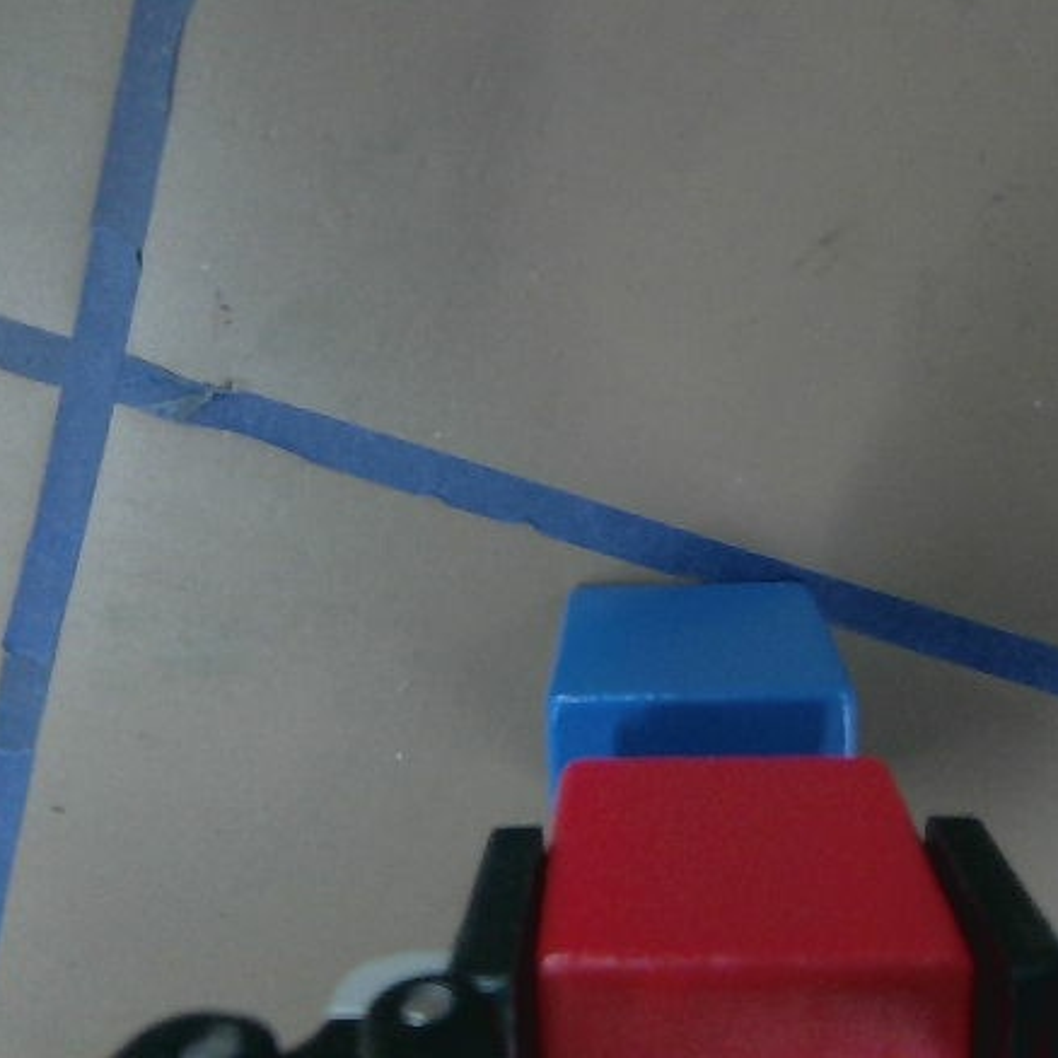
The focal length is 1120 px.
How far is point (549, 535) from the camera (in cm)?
22.0
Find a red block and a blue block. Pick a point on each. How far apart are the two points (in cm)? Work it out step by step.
Red block: pixel (742, 914), depth ~ 13.5 cm
Blue block: pixel (692, 667), depth ~ 18.6 cm
Gap in the image plane ~ 2.2 cm
Depth gap = 18.6 - 13.5 = 5.1 cm
Straight-line distance = sqrt(gap in the image plane**2 + depth gap**2) = sqrt(2.2**2 + 5.1**2) = 5.6 cm
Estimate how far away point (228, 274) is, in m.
0.21
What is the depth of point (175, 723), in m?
0.23
